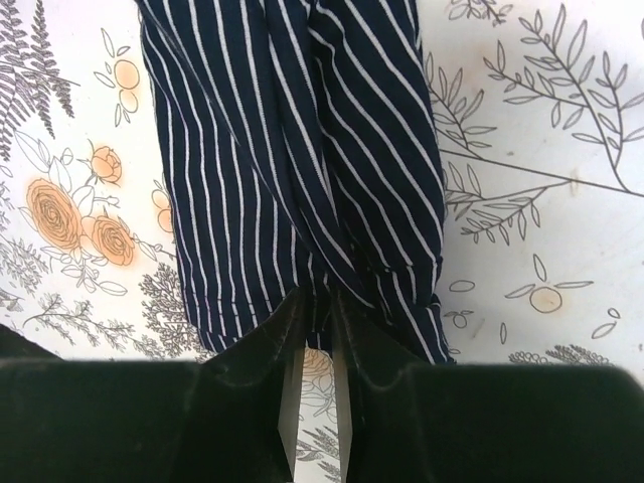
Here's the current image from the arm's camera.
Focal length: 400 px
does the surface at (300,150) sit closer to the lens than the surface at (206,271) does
yes
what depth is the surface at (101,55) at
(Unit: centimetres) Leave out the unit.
15.6
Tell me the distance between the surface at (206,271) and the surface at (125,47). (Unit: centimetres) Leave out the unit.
9.2
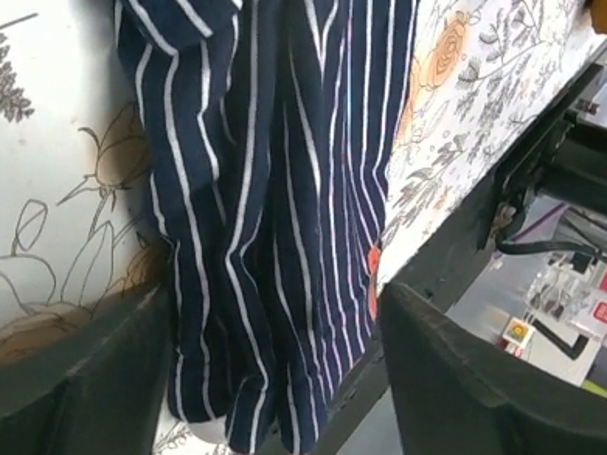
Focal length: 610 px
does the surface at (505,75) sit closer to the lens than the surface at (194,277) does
no
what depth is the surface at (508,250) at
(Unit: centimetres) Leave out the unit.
47.1
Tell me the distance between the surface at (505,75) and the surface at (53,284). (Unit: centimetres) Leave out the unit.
26.1
